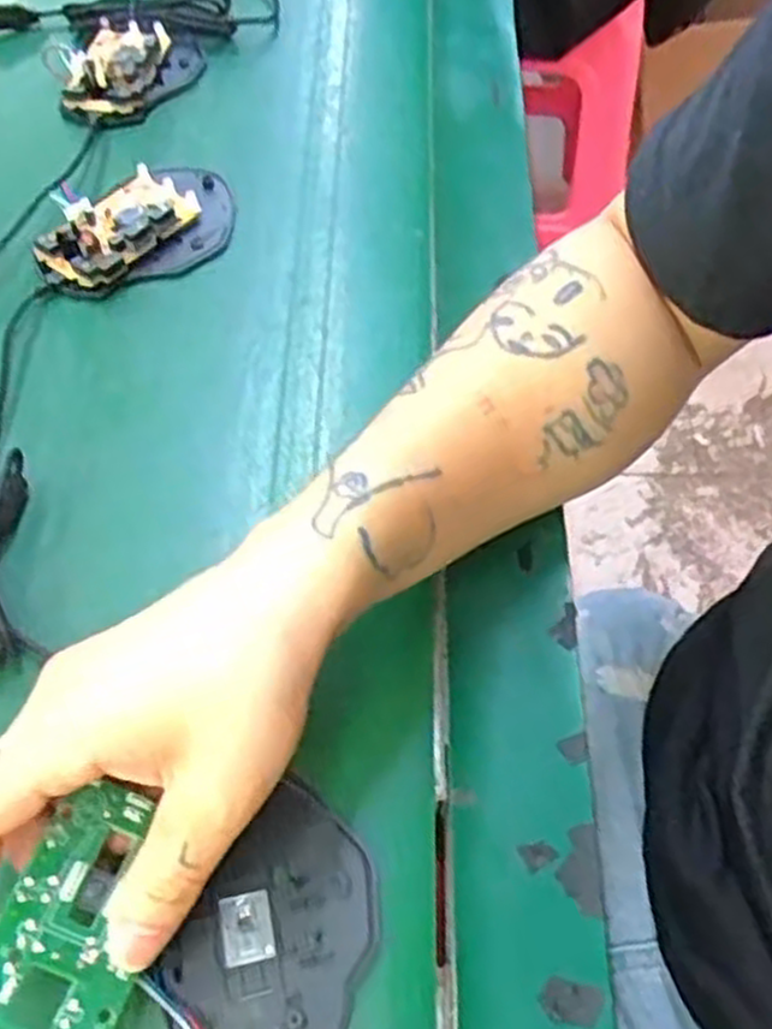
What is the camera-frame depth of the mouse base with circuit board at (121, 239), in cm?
46.5
